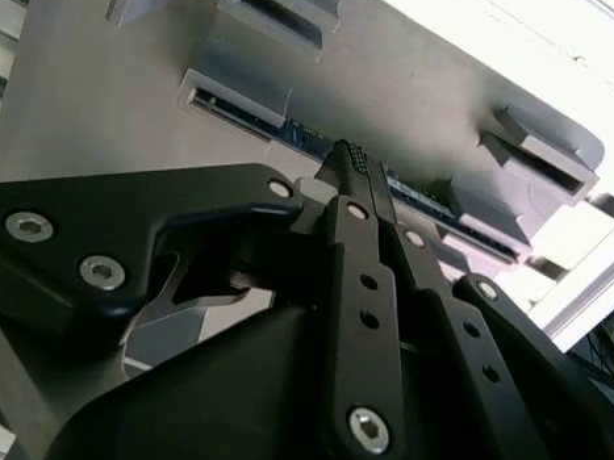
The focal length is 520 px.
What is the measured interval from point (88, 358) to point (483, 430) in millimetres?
58

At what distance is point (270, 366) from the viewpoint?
0.078 m

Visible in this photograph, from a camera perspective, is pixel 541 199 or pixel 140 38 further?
pixel 541 199

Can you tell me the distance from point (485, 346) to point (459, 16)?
0.132 m

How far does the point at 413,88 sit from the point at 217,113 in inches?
2.88

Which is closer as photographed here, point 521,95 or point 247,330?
point 247,330

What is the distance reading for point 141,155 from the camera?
207 millimetres

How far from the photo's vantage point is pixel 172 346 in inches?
9.73

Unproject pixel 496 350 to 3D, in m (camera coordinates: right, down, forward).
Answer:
(0.034, 0.022, 0.094)

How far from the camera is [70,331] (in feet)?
0.238

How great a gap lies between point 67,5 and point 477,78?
14.8 cm

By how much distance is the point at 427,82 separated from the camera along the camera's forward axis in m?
0.189

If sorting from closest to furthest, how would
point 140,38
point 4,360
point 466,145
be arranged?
1. point 4,360
2. point 140,38
3. point 466,145

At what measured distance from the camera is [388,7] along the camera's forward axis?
17.6 centimetres

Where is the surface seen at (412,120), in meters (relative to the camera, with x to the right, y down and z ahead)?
(0.040, -0.042, 0.198)

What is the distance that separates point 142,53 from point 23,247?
131mm

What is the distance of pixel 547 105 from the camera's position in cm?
19.6

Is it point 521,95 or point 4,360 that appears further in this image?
point 521,95

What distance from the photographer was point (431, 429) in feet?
0.263

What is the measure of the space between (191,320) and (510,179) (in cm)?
15.8

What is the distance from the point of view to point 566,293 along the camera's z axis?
25.2cm

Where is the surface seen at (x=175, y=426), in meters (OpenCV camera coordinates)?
(-0.016, 0.024, 0.063)

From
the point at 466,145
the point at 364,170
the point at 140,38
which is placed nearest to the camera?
the point at 364,170
